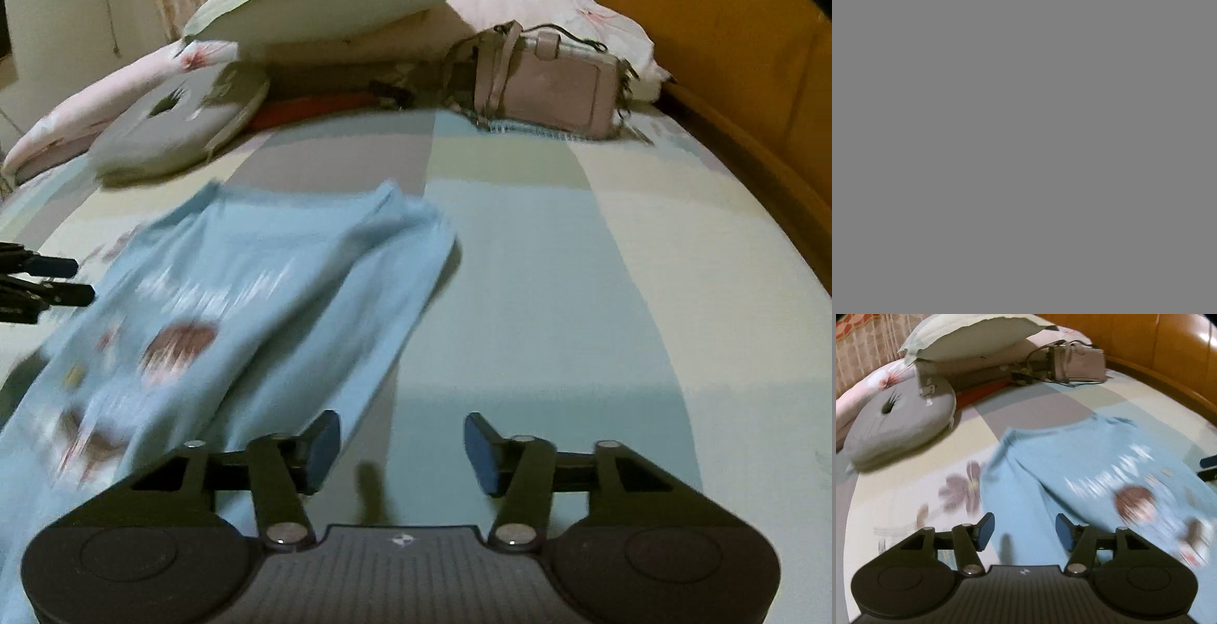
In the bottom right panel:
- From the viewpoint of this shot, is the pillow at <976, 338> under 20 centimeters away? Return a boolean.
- False
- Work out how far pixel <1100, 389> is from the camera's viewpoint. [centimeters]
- Roughly 49.9 centimeters
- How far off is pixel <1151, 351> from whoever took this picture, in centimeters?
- Roughly 49.3 centimeters
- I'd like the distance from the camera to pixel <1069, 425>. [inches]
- Roughly 13.4 inches
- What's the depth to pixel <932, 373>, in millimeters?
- Roughly 430 millimeters
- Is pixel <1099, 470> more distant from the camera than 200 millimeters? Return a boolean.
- True
